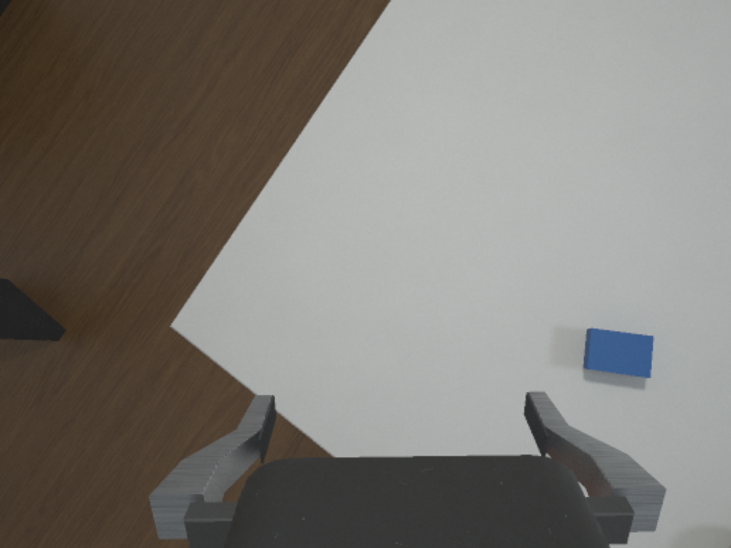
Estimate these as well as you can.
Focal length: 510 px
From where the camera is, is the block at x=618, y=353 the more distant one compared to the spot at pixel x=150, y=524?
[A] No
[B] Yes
A
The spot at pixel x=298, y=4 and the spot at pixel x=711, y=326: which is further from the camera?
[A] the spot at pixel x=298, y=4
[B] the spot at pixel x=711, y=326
A
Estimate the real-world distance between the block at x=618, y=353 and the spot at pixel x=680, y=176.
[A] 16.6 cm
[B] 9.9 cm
A
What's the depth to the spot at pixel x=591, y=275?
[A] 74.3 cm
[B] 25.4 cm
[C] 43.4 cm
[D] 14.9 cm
C
